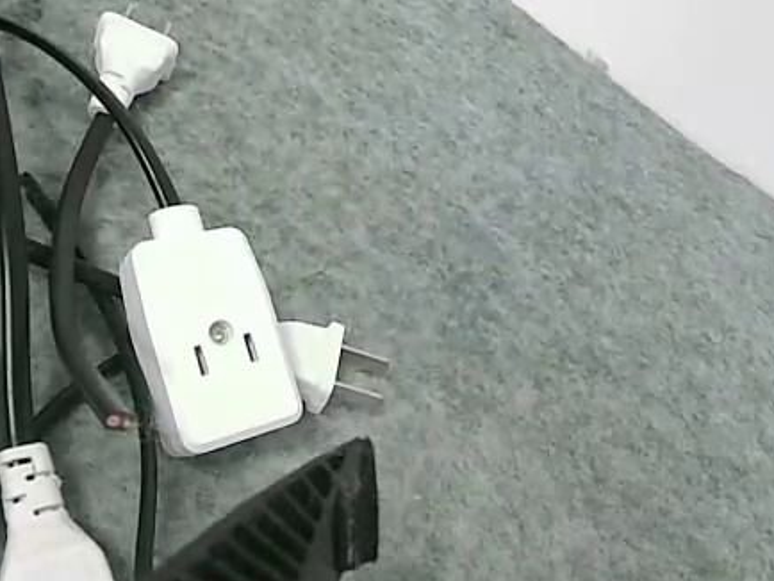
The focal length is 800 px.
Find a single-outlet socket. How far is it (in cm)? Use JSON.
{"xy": [214, 353], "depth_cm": 19.9}
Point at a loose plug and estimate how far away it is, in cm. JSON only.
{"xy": [43, 564], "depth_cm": 16.0}
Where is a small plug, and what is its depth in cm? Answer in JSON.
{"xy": [323, 364], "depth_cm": 22.0}
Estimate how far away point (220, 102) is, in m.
0.280
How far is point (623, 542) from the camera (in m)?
0.248
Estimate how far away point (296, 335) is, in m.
0.221
